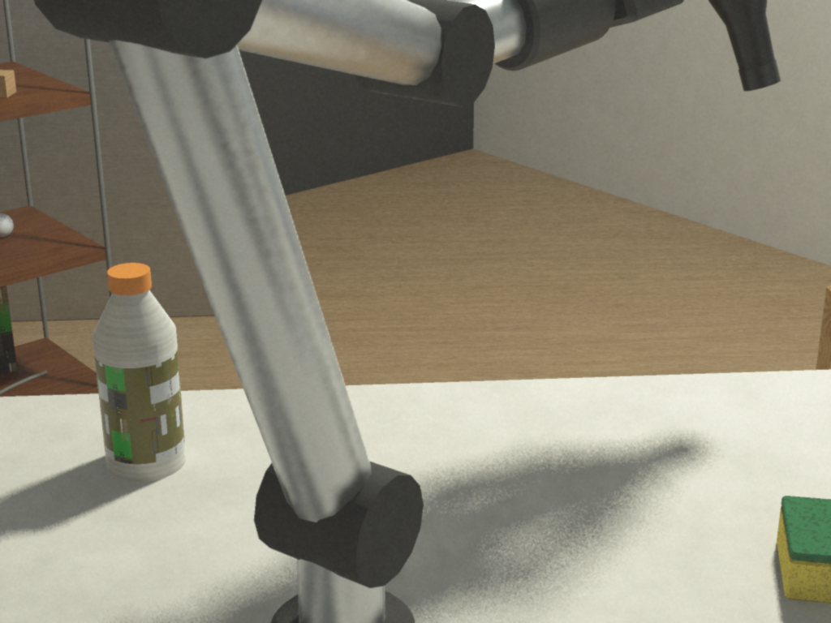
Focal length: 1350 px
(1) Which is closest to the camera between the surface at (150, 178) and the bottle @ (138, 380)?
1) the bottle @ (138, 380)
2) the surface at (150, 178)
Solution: 1
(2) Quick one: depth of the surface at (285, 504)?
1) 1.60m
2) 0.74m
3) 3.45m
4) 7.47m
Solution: 2
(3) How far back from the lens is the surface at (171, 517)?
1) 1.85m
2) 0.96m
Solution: 2
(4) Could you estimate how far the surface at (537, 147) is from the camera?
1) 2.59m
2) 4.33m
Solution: 2
